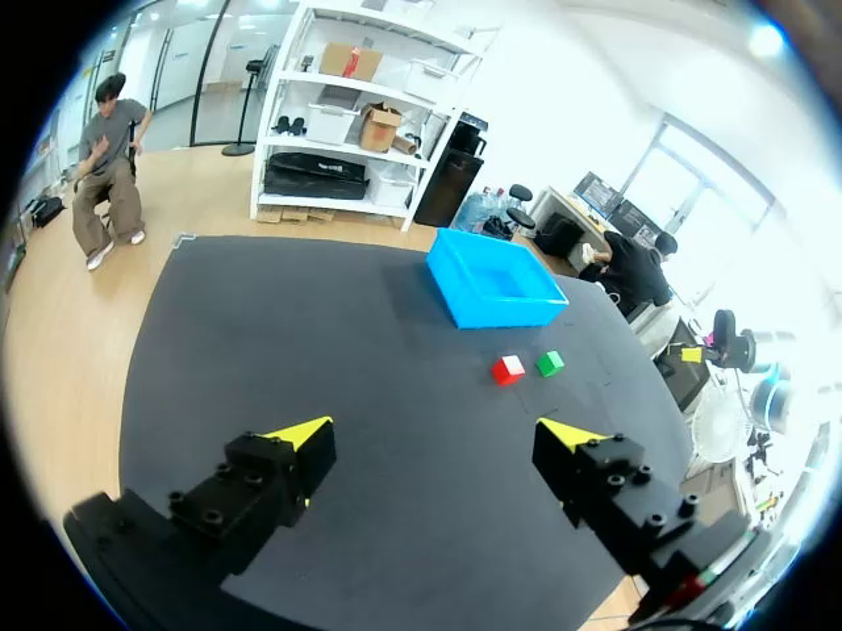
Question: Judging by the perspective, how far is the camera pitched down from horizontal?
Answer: 41°

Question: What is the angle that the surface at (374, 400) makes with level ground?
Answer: 0°

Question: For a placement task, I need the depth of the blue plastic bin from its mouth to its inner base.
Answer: 6.6 cm

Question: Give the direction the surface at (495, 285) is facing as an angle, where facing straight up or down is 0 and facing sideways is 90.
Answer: 1°

